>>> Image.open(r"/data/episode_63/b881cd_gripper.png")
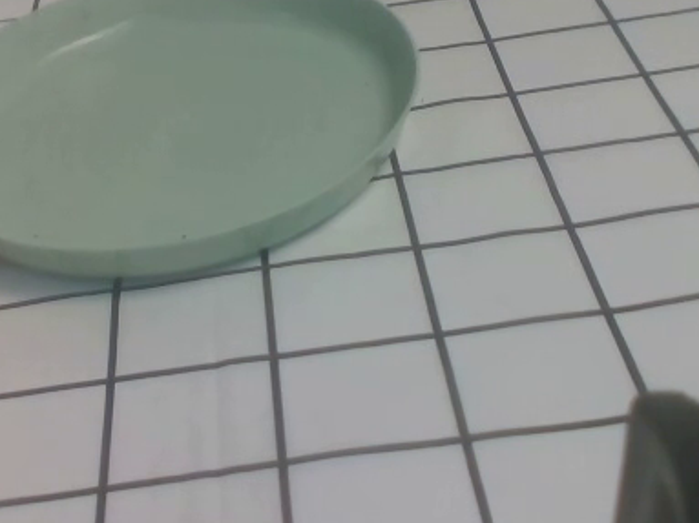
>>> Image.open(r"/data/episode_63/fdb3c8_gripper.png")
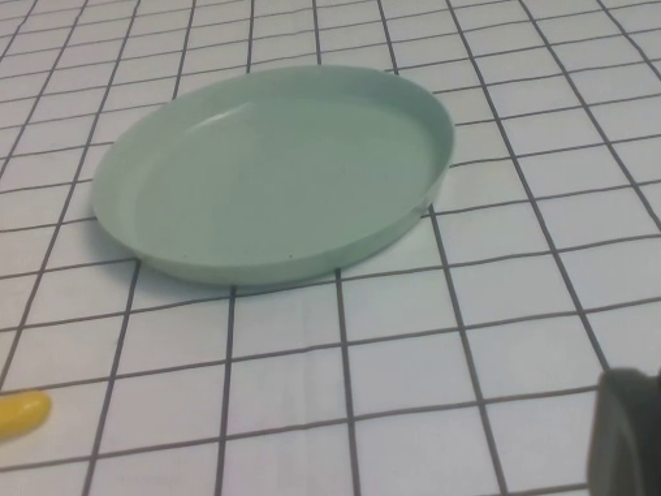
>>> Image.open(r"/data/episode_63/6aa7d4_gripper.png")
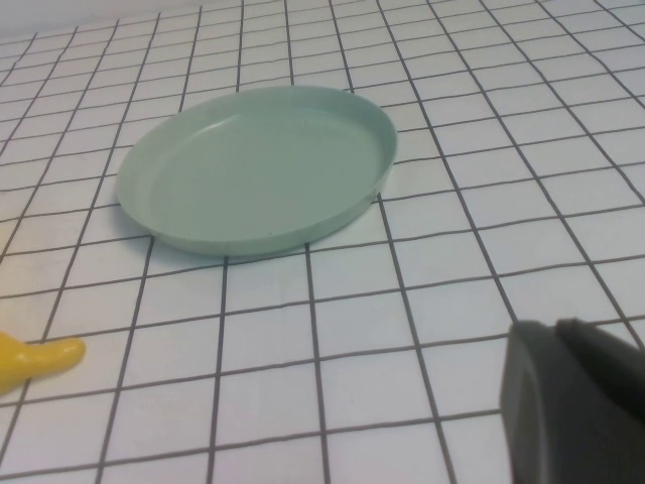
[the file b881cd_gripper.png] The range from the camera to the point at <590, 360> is 12.7 inches.
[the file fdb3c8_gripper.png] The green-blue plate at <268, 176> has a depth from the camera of 17.1 inches.
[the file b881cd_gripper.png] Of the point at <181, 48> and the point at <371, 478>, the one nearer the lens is the point at <371, 478>.
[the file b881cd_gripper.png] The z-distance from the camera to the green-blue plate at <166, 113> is 16.9 inches.
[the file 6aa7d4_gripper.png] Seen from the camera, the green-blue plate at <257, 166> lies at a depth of 17.1 inches.
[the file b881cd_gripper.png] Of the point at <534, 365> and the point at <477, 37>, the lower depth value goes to the point at <534, 365>.
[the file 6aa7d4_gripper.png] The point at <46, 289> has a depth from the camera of 14.5 inches.
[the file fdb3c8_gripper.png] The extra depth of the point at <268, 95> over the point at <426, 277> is 5.3 inches.
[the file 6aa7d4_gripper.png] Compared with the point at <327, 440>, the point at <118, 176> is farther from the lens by 5.5 inches.
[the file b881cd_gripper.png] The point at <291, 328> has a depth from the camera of 13.5 inches.
